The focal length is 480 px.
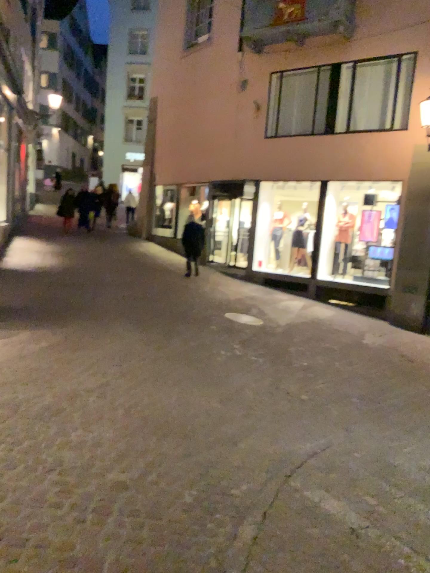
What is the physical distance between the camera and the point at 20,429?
3.10 meters

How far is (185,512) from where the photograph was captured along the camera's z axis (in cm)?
249

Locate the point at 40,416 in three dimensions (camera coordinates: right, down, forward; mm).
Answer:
(-1206, 945, 3348)

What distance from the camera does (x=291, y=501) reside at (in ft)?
9.20

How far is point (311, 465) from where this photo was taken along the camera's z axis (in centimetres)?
342

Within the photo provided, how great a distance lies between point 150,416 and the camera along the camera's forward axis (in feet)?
12.1

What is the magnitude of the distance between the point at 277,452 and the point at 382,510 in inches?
34.0

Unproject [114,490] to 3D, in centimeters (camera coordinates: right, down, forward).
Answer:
(-53, 112, 257)

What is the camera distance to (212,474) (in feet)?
9.75

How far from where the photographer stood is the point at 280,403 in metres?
4.72

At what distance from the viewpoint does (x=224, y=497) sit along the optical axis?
2.72 meters

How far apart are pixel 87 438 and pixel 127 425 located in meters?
0.38

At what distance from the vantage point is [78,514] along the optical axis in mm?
2295

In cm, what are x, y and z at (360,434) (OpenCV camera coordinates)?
(133, 140, 439)
